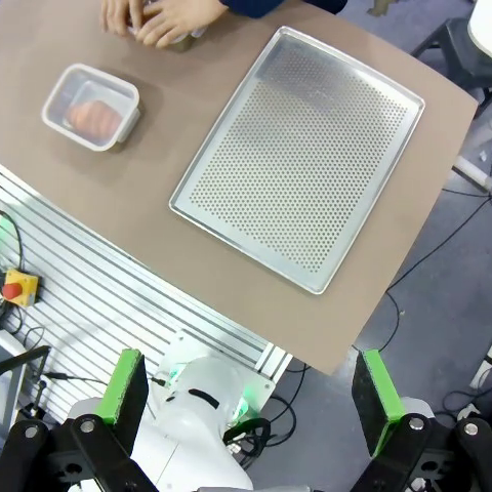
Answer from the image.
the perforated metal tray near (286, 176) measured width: 30.8 cm.
